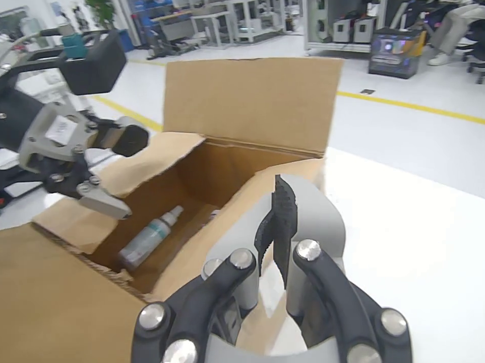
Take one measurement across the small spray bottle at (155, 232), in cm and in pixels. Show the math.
Real span ≈ 12.7 cm
Edge pixels: (123, 264), (181, 207)
Span in the image = √((181 - 123)² + (264 - 207)²) = 81 px
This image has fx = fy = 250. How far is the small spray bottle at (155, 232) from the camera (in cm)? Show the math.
Depth = focal length · real span / span in the image = 250 · 12.7 / 81 = 39.2 cm
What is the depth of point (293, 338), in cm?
30.2
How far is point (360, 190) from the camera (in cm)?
48.9
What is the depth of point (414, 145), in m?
1.599
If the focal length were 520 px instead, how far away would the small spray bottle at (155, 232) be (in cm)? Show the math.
Depth = focal length · real span / span in the image = 520 · 12.7 / 81 = 81.5 cm
